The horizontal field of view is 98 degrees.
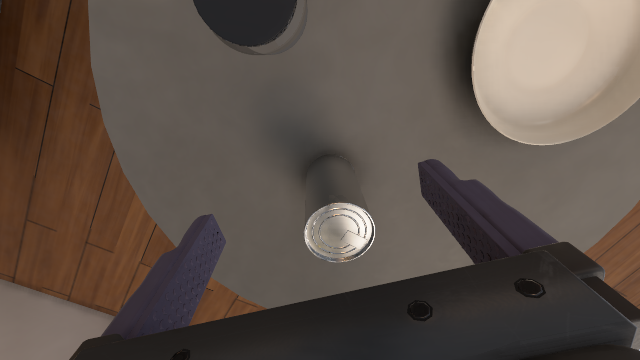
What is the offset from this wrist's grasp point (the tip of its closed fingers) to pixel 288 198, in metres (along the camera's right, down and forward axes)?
(-0.045, 0.014, 0.267)

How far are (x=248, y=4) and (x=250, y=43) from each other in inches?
1.01

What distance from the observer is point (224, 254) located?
0.457m

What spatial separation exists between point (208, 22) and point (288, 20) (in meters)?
0.060

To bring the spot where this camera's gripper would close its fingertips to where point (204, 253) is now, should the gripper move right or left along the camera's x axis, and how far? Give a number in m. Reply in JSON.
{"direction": "left", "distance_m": 0.054}

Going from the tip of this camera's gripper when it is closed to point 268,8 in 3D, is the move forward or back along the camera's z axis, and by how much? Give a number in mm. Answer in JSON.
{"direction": "forward", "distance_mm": 55}

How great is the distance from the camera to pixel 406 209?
0.433 meters

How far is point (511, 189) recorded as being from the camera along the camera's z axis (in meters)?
0.424

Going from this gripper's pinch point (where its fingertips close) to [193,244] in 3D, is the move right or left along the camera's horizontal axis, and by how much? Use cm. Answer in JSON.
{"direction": "left", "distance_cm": 5.6}

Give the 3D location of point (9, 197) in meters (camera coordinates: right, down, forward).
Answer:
(-1.274, 0.072, 1.155)

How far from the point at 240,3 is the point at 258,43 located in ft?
0.093

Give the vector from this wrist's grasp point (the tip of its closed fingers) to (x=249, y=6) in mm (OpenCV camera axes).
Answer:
(-50, -140, 54)

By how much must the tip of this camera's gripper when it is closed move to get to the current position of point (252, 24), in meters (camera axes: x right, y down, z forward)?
(-0.049, -0.130, 0.059)

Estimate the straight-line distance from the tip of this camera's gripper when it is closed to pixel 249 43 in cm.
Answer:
14.4

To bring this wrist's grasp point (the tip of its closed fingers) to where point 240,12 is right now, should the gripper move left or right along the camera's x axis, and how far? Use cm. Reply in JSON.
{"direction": "left", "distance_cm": 5.7}

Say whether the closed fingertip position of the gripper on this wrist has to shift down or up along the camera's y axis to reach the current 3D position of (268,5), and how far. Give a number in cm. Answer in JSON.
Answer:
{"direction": "up", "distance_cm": 14.1}

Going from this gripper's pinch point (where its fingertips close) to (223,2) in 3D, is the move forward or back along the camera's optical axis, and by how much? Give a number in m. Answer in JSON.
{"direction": "forward", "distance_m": 0.053}

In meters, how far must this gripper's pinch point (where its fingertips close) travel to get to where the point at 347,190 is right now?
0.144

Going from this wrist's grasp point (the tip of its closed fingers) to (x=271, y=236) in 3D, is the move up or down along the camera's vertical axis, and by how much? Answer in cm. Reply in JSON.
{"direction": "down", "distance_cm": 7.6}

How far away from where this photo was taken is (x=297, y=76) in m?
0.349
